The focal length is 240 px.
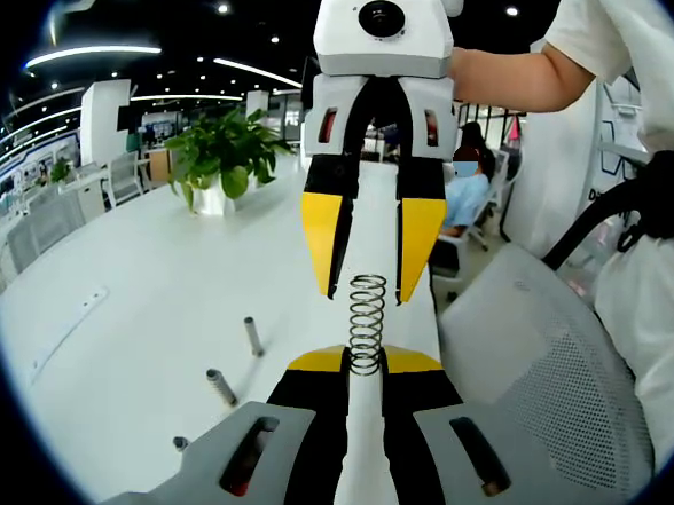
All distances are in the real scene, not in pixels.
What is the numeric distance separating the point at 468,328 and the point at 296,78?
653.4cm

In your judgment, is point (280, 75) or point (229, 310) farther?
point (280, 75)

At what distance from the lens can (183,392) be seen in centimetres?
20.2

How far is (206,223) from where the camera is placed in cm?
59.1

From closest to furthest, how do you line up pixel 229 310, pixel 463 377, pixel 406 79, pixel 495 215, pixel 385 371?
pixel 385 371
pixel 406 79
pixel 463 377
pixel 229 310
pixel 495 215

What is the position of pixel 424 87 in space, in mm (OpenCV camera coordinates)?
(47, -93, 107)

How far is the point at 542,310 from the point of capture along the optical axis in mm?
177

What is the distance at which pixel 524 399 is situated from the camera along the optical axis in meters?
0.152

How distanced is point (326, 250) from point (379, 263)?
1.219 feet

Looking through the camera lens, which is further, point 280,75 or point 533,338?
point 280,75

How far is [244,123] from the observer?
1.774 ft

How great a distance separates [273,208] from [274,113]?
613.8cm

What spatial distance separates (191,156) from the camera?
51.5 cm

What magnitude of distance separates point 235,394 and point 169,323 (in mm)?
162

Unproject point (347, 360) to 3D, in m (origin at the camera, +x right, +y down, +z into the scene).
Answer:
(0.004, 0.050, 0.104)

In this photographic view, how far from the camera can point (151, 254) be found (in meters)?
0.437

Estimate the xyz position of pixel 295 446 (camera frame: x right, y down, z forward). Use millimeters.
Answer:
(-12, 49, 46)

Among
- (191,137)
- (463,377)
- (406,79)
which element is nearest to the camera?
(406,79)

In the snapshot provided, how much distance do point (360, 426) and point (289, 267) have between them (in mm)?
306

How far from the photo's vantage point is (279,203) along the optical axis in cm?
74.9

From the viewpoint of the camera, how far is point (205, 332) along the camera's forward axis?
0.288 metres

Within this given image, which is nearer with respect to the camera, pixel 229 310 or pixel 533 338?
pixel 533 338

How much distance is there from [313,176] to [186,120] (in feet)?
23.024
